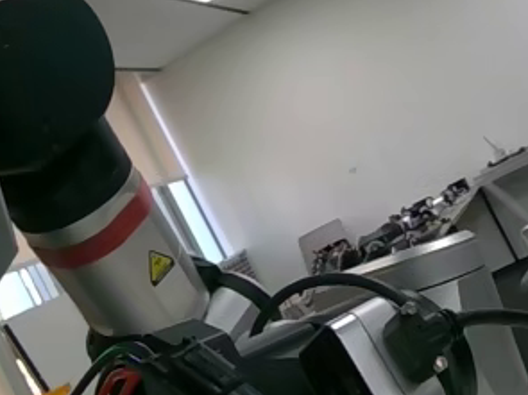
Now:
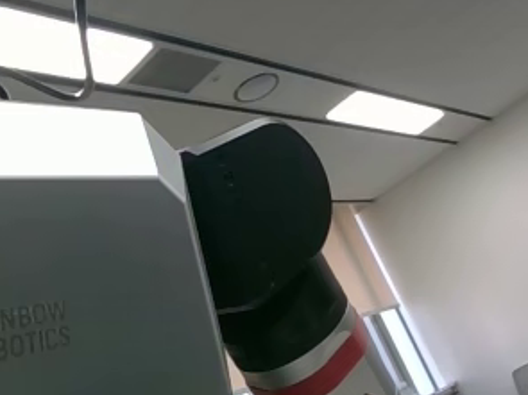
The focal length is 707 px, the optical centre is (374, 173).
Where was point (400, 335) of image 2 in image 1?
[188, 206]
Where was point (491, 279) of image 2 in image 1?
[280, 151]
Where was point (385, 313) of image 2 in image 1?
[173, 185]
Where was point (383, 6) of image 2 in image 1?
out of view
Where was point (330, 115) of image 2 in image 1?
out of view
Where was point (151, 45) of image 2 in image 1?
out of view
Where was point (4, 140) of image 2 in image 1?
out of view
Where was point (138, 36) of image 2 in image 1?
out of view
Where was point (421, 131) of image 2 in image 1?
out of view
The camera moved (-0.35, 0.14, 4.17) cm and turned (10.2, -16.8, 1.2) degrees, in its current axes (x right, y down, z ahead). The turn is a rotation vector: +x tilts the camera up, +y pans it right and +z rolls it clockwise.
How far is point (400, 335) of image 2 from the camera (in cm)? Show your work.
Match in image 1: (188, 206)
Lens distortion: small
With the camera's turn undone = (188, 206) rotated by (-10.2, 16.8, -1.2) degrees = (400, 334)
Parallax in y = 334 − 335 = -1 px, too small to triangulate
Estimated depth ≈ 583.0 cm
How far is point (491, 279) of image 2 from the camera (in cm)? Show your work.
Match in image 1: (280, 151)
Lens distortion: small
With the camera's turn undone = (280, 151) rotated by (-10.2, 16.8, -1.2) degrees = (490, 279)
Parallax in x = 490 − 491 = -1 px, too small to triangulate
Estimated depth ≈ 540.2 cm
